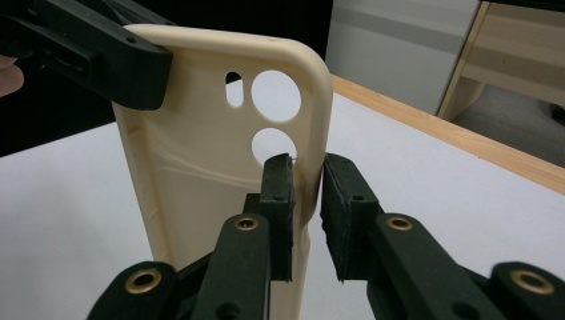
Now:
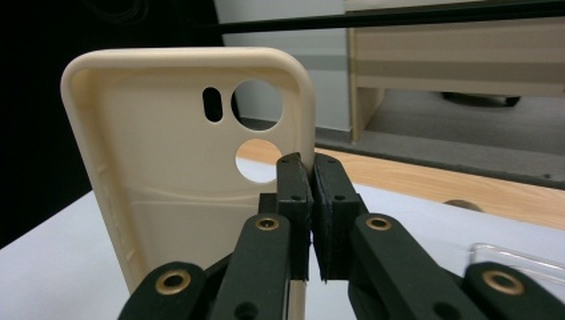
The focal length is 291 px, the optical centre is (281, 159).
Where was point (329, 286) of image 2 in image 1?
[456, 248]
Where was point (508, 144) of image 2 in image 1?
out of view
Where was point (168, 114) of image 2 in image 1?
moved
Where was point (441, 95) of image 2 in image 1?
[550, 113]
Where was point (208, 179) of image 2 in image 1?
moved
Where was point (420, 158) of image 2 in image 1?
hidden
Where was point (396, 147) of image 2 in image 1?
hidden
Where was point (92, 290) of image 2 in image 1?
hidden
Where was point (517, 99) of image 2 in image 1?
out of view
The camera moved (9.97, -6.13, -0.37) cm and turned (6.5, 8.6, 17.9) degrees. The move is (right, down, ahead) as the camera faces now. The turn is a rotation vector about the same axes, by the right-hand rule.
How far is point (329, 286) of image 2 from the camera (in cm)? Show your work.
Match in image 1: (456, 248)
Lens distortion: small
Without the rotation = (456, 248) rotated by (-6.5, -8.6, -17.9) degrees = (428, 226)
Disparity in x = 428 - 329 = 99 px
Pixels from centre = 428 - 281 = 147 px
Depth = (focal length × move right - pixels from centre × move ahead) / disparity = (291 × 9.97 - 147 × (-0.37)) / 99 = (2901.27 - (-54.39)) / 99 = 2955.66 / 99 = 29.9 cm
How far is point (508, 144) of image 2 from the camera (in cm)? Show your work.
Match in image 1: out of view, so can't triangulate
Depth ≈ 138.6 cm
